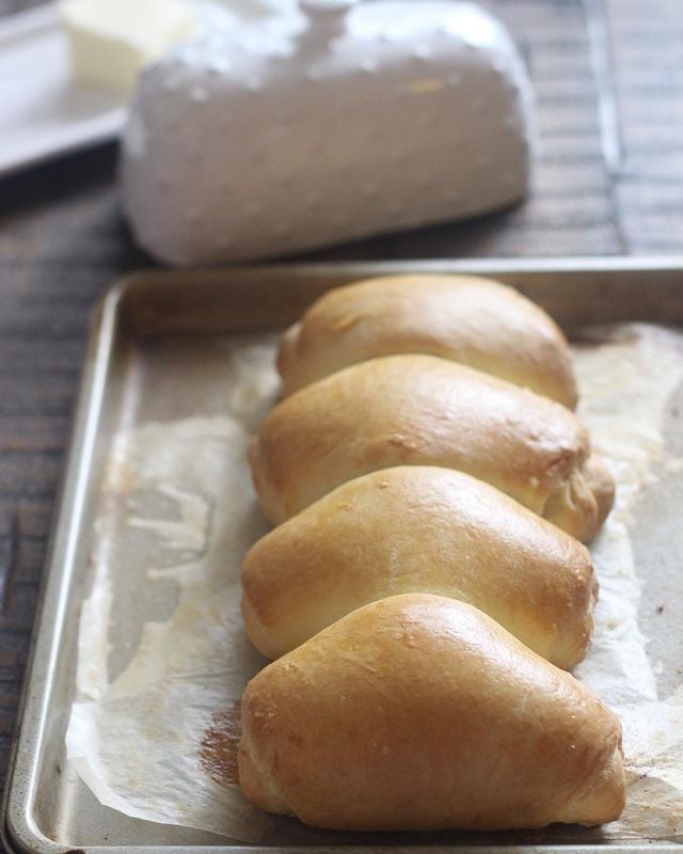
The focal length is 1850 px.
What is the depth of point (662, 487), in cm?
73.7
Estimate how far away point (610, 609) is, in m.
0.688
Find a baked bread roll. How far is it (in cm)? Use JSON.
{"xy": [427, 728], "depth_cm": 59.2}
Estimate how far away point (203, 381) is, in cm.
80.8
